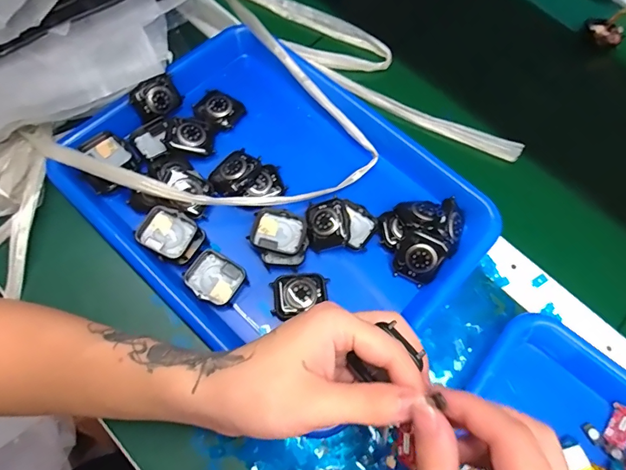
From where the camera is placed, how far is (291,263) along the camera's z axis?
35.0 centimetres

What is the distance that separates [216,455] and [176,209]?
19.3 cm

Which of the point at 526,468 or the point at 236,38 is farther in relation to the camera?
the point at 236,38

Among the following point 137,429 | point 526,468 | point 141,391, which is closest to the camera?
point 526,468

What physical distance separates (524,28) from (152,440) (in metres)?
0.691

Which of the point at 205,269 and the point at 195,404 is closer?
the point at 195,404

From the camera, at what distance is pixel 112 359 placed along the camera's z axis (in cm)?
24.5

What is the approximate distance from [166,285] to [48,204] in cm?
13.3

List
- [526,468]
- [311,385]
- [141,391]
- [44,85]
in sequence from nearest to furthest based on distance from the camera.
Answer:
[526,468] → [311,385] → [141,391] → [44,85]

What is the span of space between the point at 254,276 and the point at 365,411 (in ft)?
0.543

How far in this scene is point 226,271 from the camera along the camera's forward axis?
13.79 inches

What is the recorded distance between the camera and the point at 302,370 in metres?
0.218

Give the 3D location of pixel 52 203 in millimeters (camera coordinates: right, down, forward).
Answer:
(-227, -28, 365)

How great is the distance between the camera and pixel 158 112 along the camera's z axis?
395 millimetres

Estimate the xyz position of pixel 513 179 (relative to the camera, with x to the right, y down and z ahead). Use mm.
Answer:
(208, -58, 436)

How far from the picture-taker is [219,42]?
41.9 cm

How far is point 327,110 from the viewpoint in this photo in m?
0.405

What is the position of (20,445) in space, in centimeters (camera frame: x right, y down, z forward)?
(-50.3, 36.2, 72.0)

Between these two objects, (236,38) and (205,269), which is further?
(236,38)

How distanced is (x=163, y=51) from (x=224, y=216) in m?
0.158

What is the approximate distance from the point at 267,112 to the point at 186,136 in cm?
8.4

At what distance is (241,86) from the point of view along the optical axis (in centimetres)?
43.3

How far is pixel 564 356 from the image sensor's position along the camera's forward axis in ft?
1.074
